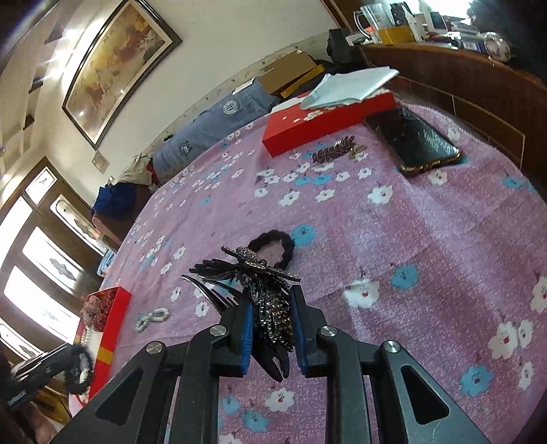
Camera-to-spot at pixel (301, 150) range? Measure in inches.
12.1 inches
Camera-to-spot at pixel (151, 107) range? Measure in inches.
62.8 inches
Camera-to-spot at pixel (342, 161) range? Measure in inches.
9.4 inches
Camera-to-spot at pixel (245, 179) range? Measure in inches.
13.5 inches
Camera-to-spot at pixel (257, 327) range? Measure in inches.
4.1 inches
Camera-to-spot at pixel (253, 161) range? Measure in inches.
15.0 inches
The spot at pixel (151, 107) to the spot at pixel (257, 157), how far? Measure in inches.
80.8 inches
